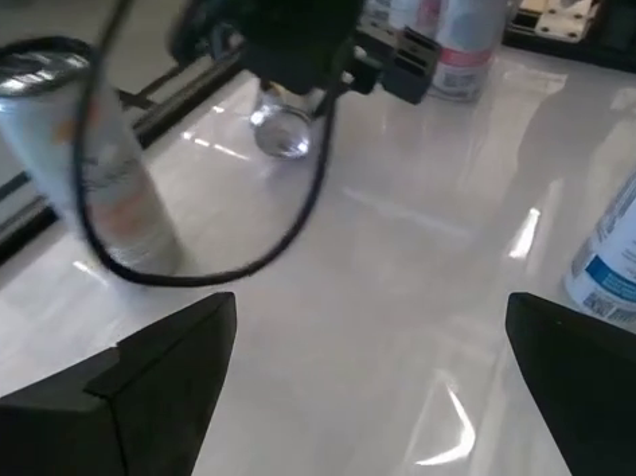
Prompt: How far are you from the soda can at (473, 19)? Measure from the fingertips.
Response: 379 millimetres

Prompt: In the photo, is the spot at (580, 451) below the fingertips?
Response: yes

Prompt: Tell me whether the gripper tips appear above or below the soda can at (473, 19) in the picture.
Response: below

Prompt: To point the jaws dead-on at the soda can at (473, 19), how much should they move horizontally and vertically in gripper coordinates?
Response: 113 millimetres to the right and 109 millimetres up

